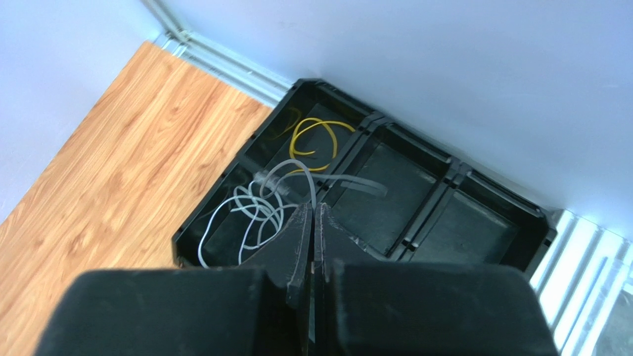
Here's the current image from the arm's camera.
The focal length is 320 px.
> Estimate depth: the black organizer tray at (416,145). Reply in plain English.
Close to 16.9 inches.
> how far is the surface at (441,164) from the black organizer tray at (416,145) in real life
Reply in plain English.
It comes to 1.6 inches.
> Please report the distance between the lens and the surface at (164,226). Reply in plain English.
19.8 inches from the camera.
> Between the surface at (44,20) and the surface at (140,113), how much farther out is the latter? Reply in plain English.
About 4.2 inches.
